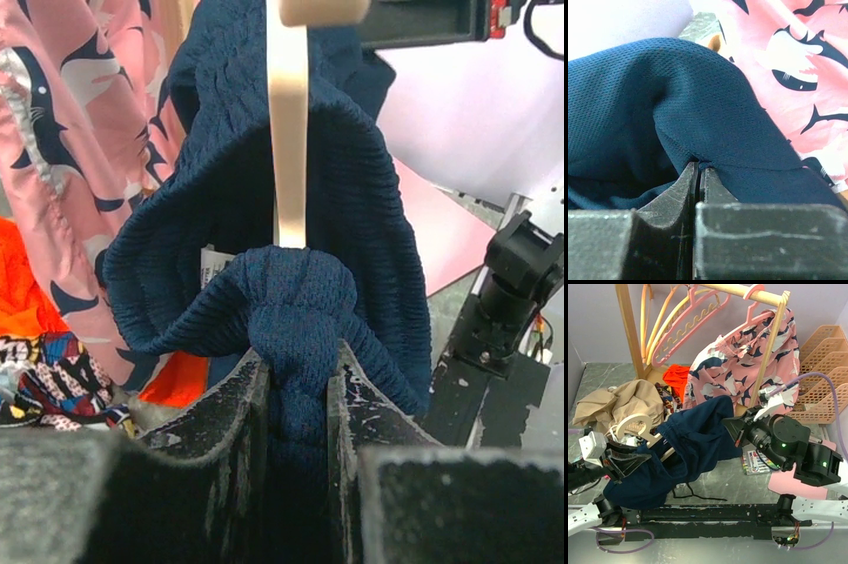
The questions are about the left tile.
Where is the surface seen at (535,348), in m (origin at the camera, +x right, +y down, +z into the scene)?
(0.319, 0.083, 0.606)

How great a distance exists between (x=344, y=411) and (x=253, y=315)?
0.04 meters

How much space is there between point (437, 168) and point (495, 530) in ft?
3.01

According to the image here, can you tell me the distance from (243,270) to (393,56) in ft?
2.58

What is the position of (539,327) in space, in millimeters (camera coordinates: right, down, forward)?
(335, 59, 628)

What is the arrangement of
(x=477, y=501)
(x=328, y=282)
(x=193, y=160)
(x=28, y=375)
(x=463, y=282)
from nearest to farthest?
(x=477, y=501), (x=328, y=282), (x=193, y=160), (x=28, y=375), (x=463, y=282)

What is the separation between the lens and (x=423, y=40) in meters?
0.27

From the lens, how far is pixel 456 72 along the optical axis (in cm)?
76.1

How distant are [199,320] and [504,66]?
2.447 ft

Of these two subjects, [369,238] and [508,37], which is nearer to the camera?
[369,238]

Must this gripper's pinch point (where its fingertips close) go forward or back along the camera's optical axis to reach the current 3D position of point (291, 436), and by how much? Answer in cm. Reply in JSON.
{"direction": "back", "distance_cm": 4.7}

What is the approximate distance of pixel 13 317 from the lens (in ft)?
1.76

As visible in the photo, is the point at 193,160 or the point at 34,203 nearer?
the point at 193,160

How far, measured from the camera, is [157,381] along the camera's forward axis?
1.770 ft

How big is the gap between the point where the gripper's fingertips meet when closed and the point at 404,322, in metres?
0.05

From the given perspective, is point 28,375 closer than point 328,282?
No

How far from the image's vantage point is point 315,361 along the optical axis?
11.3 cm

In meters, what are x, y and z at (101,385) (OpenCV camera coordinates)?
(-0.173, 0.100, 0.508)

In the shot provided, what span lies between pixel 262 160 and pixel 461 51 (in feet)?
2.34

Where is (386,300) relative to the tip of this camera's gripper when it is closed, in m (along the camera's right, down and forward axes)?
(0.030, -0.012, 0.032)

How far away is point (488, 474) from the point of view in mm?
32

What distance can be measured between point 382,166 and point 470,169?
772 millimetres

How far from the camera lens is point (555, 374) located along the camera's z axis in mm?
581

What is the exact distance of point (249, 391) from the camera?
98 mm

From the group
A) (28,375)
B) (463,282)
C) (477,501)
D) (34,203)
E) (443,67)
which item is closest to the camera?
(477,501)

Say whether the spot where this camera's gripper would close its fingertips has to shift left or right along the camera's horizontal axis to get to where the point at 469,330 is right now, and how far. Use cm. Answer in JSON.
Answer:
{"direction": "right", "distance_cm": 22.6}

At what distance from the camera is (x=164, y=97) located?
675 millimetres
